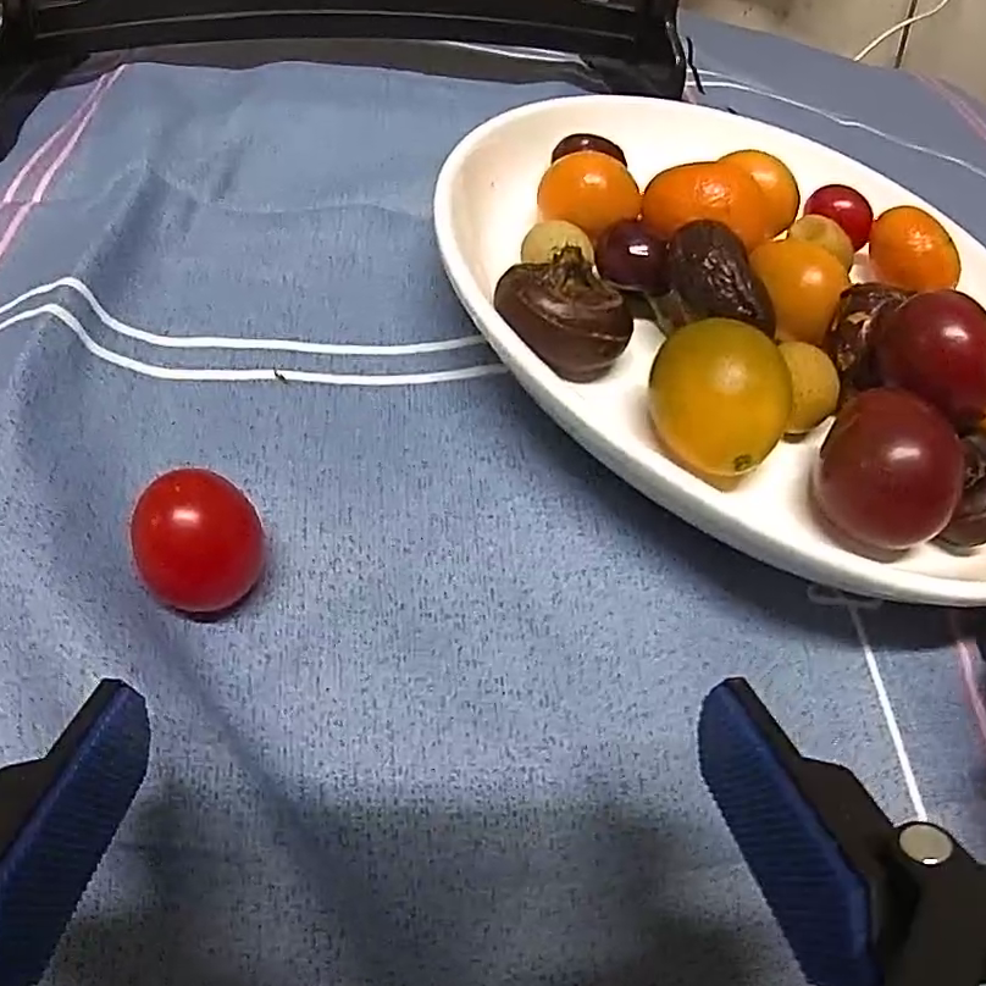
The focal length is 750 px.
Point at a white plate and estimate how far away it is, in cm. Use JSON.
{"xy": [487, 186], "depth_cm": 23.9}
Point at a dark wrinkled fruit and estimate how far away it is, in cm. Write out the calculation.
Position in the image: (561, 306)
Endpoints: (520, 265), (616, 360)
Size in the image = sqrt((616 - 520)**2 + (360 - 265)**2) = 135 px
True size ~ 3.6 cm
Distance = focal length * true size / size in the image = 750 * 3.6 / 135 = 20.0 cm
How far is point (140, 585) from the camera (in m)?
0.158
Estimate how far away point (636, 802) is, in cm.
14.0
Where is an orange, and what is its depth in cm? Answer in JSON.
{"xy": [914, 251], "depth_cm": 23.4}
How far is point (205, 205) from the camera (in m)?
0.258
